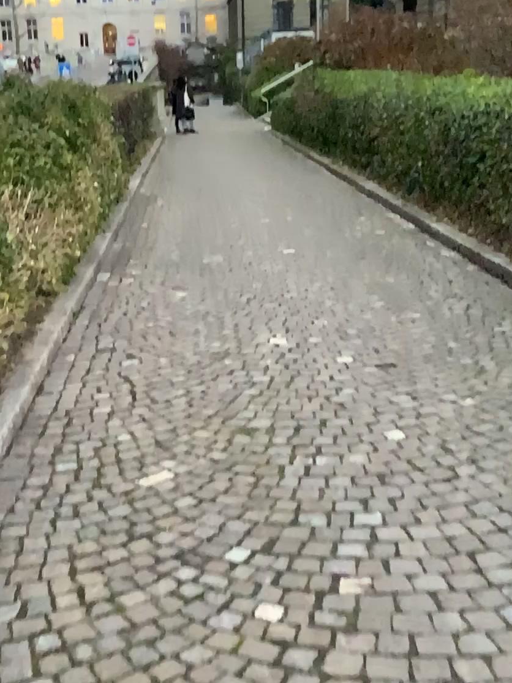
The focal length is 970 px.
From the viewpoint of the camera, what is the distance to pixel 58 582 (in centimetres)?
292

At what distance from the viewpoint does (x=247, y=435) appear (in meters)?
4.05

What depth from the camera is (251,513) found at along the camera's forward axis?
3.35 m

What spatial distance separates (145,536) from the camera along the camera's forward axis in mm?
3203

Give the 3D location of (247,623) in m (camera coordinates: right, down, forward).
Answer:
(-0.02, 0.78, 2.65)

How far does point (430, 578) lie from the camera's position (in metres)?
2.87

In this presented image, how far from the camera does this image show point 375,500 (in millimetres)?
3413

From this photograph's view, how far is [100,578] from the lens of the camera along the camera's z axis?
293 cm

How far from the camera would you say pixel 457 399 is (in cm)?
439

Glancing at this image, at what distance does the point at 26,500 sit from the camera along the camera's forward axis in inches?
139
